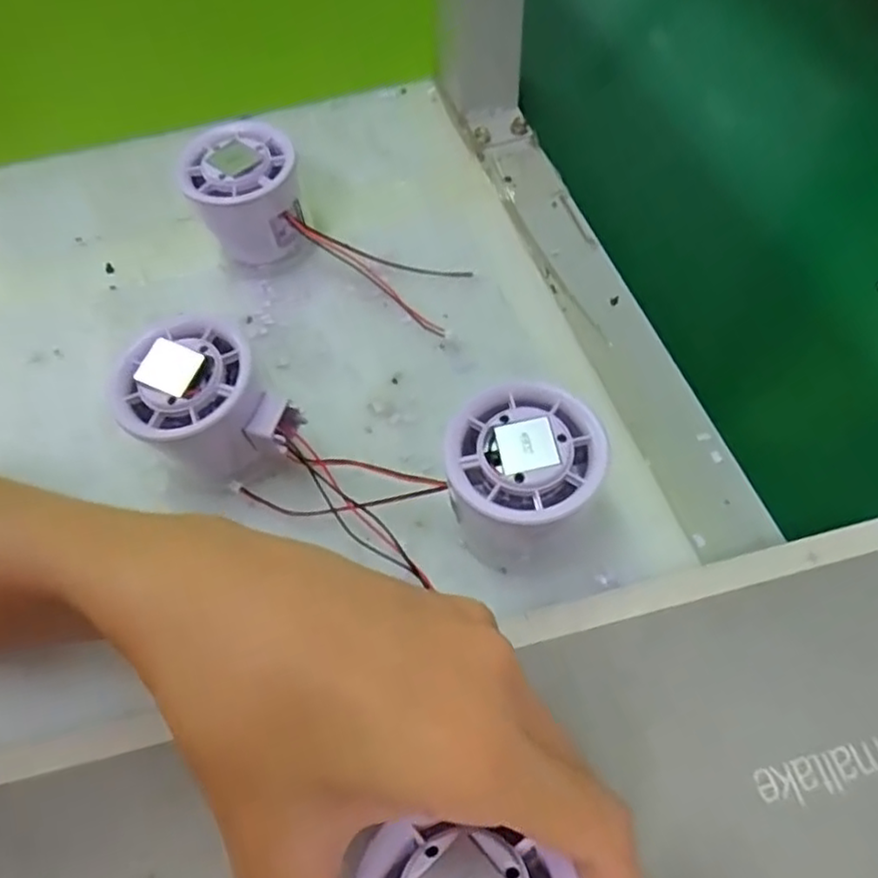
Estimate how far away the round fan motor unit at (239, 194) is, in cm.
35.5
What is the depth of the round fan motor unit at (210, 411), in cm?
28.9
